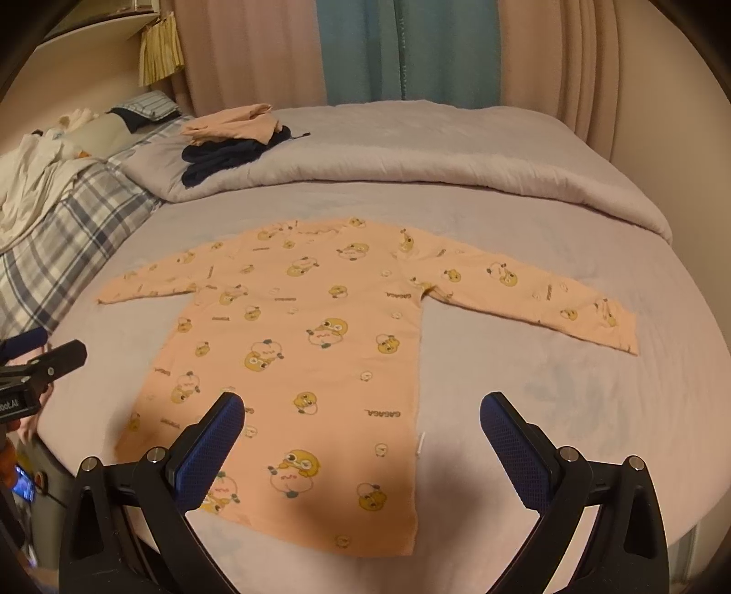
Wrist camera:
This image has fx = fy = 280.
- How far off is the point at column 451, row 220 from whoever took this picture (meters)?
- 0.45 meters.
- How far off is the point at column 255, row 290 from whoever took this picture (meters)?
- 0.37 meters.
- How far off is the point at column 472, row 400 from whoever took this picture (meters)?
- 0.25 meters.
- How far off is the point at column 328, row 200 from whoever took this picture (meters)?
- 0.53 meters.
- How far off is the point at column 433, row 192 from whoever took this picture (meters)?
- 0.52 meters.
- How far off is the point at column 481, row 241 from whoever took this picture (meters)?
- 0.40 meters.
